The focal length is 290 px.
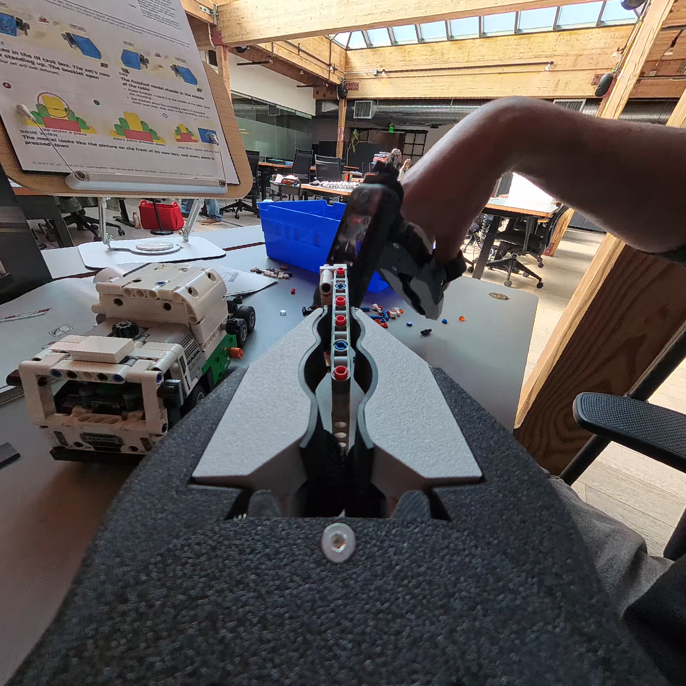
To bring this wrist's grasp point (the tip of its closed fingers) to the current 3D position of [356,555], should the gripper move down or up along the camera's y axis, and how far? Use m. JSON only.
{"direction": "down", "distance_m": 0.050}

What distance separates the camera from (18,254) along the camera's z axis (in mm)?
335

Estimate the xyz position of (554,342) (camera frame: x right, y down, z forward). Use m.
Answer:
(0.566, -0.001, 0.770)

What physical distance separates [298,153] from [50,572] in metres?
5.873

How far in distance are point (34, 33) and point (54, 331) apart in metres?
0.405

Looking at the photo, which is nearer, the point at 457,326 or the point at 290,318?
the point at 290,318

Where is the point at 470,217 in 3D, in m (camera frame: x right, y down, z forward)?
(0.112, -0.111, 0.253)

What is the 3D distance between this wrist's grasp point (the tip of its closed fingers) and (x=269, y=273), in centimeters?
39.3

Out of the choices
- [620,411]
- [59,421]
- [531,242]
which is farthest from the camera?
[531,242]

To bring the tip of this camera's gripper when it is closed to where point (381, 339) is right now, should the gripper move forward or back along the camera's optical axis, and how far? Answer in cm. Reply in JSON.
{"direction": "back", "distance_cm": 4.2}

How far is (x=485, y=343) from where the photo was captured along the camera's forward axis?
37.4 centimetres

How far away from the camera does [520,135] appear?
22.2cm

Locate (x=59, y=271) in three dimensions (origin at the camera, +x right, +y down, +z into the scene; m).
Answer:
(-0.431, -0.108, 0.437)

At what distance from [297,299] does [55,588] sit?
0.357m

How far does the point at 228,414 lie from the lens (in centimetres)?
7.9

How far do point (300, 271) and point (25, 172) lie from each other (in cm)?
37.2

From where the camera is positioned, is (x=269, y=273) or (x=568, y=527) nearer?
(x=568, y=527)

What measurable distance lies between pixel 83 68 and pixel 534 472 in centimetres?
66.2

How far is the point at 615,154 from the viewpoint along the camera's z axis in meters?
0.223

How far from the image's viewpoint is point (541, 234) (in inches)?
118.21

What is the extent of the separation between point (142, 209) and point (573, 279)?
17.133 feet

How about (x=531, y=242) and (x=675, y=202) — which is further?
(x=531, y=242)

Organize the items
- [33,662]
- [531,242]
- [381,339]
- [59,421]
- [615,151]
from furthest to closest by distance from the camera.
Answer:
[531,242], [615,151], [59,421], [381,339], [33,662]

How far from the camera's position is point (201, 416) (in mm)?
78

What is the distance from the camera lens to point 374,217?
0.225m

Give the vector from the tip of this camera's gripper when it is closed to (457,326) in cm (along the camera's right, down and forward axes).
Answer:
(16.3, -0.9, 25.6)

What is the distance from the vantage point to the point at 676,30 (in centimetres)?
432.3
